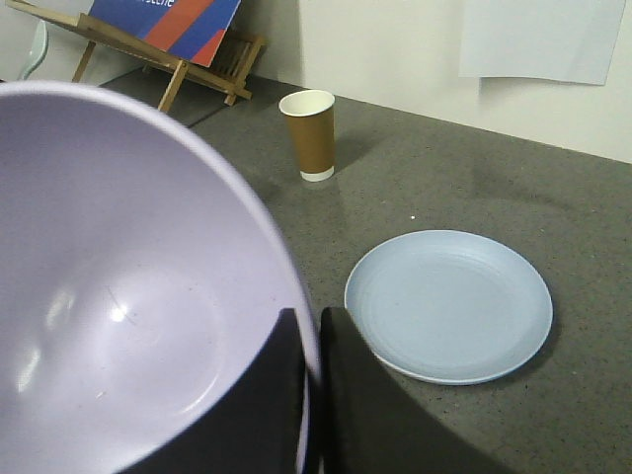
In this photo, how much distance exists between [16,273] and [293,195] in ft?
2.112

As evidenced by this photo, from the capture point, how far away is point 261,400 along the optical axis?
3.01 inches

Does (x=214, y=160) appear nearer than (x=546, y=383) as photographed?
Yes

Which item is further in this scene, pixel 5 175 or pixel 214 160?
pixel 5 175

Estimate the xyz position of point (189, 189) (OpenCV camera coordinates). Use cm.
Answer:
(-3.6, -0.9, 13.8)

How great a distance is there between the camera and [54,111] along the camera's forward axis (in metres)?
0.118

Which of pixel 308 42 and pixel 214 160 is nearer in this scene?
pixel 214 160

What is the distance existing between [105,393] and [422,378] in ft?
1.204

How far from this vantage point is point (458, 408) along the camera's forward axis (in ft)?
1.534

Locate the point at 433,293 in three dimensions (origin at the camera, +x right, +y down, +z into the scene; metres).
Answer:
(0.135, 0.087, 0.574)

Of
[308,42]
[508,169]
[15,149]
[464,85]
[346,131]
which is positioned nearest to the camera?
[15,149]

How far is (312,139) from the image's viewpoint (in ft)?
2.472

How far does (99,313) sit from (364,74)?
35.50 inches

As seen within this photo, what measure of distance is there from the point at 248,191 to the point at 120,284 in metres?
0.073

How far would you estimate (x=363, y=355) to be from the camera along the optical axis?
9.3cm

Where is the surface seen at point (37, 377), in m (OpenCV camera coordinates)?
(-0.088, 0.050, 0.155)

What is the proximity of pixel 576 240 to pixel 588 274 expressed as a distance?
6.0 cm

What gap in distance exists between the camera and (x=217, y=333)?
0.156 meters

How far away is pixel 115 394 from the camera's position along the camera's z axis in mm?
157

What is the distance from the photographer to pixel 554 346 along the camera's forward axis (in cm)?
50.5

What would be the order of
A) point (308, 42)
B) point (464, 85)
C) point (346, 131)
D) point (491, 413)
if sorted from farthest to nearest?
point (308, 42) > point (346, 131) > point (464, 85) > point (491, 413)

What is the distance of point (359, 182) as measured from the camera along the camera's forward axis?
79.4 centimetres

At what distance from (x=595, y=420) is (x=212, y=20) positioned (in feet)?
2.790
